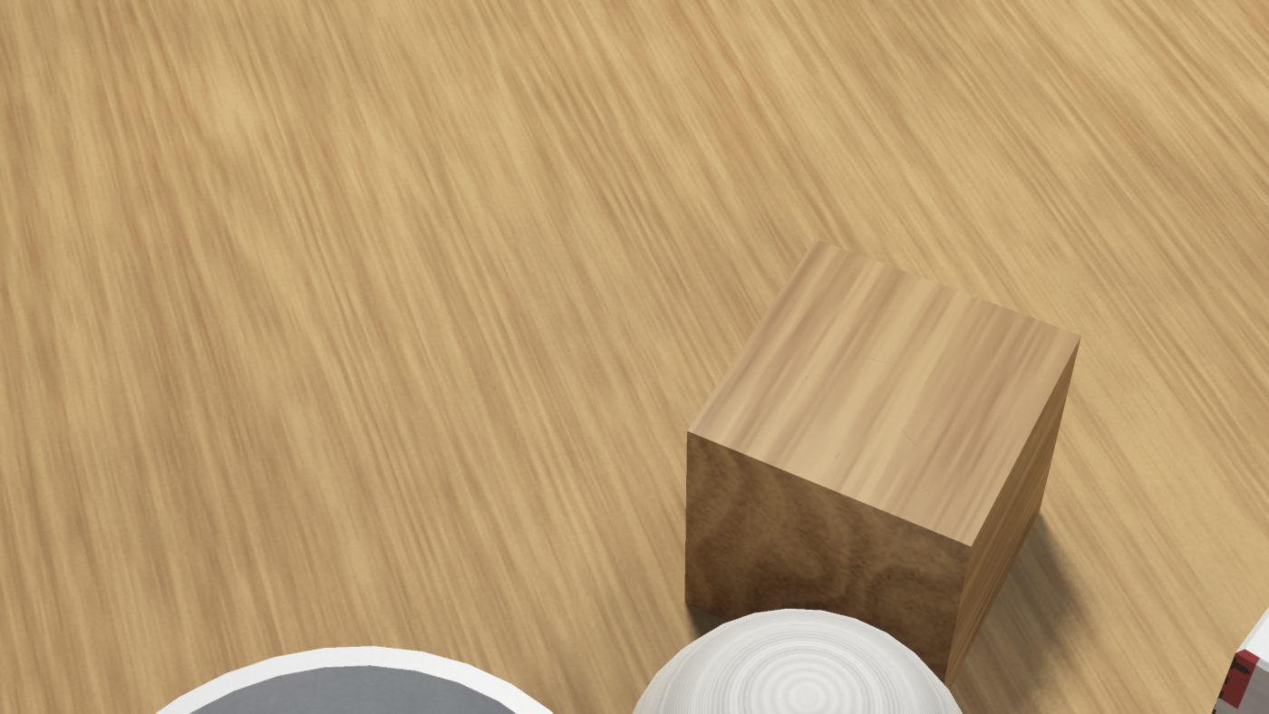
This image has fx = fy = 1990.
the spot at column 820, row 65 z distance from camera: 46.4 cm
the spot at column 956, row 528 camera distance: 31.4 cm
camera range to the cube at column 875, row 455: 32.4 cm
distance from the cube at column 875, row 455 to the spot at column 820, row 65: 16.3 cm
